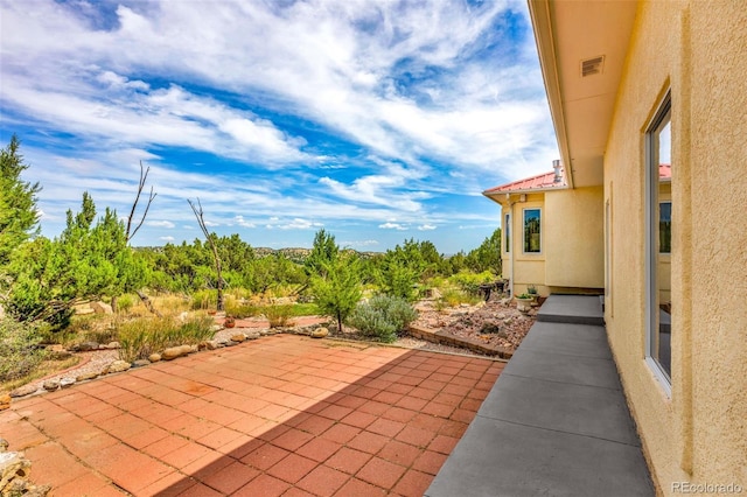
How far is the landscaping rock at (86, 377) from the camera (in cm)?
539.5
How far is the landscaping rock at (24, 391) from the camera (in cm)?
484.8
